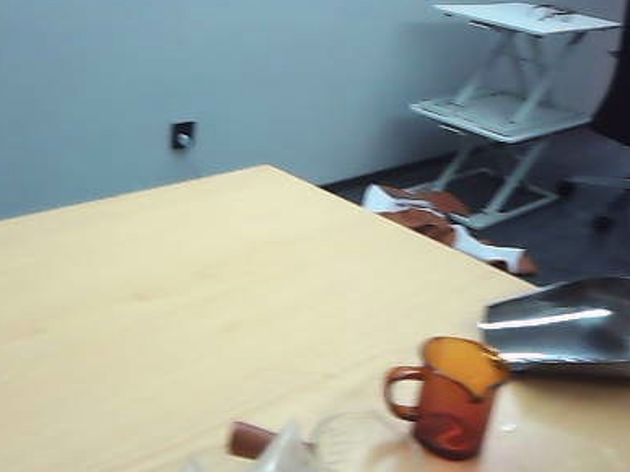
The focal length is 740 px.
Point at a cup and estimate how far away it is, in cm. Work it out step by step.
Pixel: (461, 373)
Endpoints: (420, 442), (461, 339)
Span in the image = √((461 - 420)² + (442 - 339)²) = 111 px
Physical span ≈ 7.3 cm
Distance from the camera = focal length · physical span / span in the image = 740 · 7.3 / 111 = 48.7 cm
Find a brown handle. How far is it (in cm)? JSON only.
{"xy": [401, 373], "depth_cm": 48.3}
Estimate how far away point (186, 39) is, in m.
2.139
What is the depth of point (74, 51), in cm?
190.6
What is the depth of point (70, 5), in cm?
185.5
